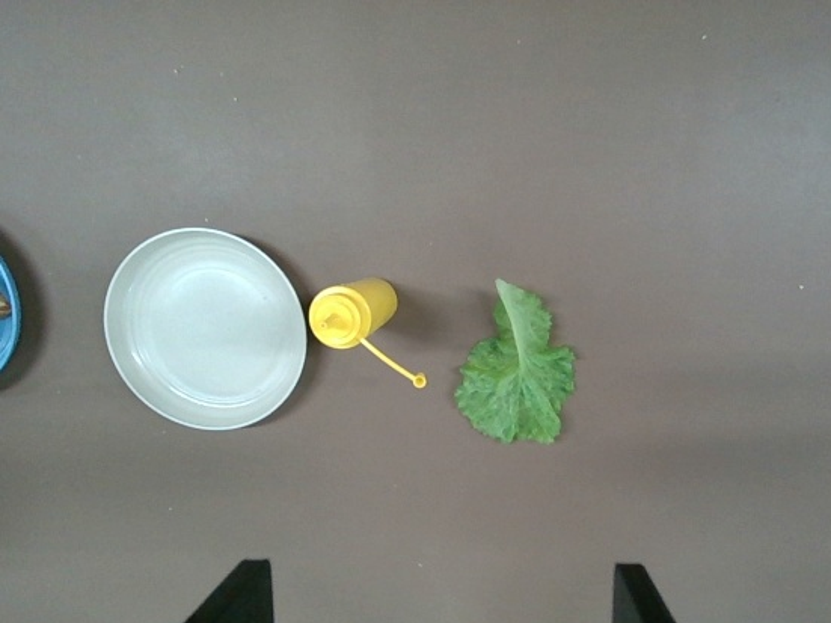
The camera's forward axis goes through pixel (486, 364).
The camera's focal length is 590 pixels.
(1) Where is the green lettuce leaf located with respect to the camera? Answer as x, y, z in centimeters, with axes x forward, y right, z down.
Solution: (57.5, 2.8, 2.7)
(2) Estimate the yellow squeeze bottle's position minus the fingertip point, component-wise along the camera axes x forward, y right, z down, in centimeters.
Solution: (26.5, -9.1, -9.7)
